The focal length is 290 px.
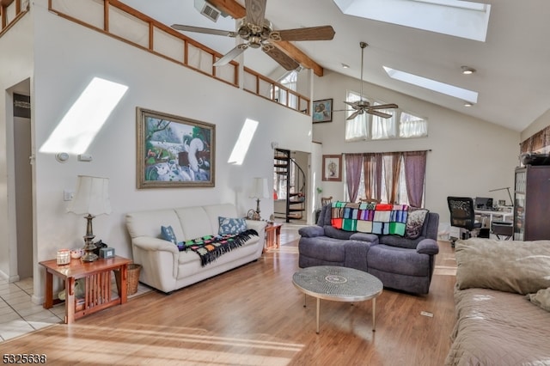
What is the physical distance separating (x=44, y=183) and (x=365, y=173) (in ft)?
23.3

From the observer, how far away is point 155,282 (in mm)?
3357

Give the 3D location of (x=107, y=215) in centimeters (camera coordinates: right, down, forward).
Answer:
(-202, 39, 348)

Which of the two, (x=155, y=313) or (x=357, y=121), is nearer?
(x=155, y=313)

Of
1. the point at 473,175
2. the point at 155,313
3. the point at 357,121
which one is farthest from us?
the point at 357,121

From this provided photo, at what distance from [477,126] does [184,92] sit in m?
6.47

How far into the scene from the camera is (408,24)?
2988 millimetres

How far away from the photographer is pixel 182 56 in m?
4.42

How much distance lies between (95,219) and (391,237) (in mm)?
3839

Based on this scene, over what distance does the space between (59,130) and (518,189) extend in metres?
5.41

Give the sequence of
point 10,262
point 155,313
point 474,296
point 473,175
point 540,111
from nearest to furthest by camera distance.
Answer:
point 474,296 < point 155,313 < point 10,262 < point 540,111 < point 473,175

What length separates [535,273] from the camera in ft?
6.78

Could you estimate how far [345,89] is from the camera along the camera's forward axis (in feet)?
28.0

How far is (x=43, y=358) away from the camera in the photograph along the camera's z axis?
2.15m

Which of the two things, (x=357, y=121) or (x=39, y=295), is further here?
(x=357, y=121)

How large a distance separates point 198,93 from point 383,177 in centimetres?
541

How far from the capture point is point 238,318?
2850 millimetres

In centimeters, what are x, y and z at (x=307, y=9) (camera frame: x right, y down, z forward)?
(46, -247, 411)

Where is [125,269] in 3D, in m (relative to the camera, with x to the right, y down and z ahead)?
(-1.62, 0.93, 3.11)

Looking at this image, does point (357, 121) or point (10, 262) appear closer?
point (10, 262)

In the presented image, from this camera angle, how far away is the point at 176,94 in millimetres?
4289

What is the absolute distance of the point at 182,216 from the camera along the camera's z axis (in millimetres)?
4109

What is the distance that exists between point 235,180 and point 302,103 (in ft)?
11.2
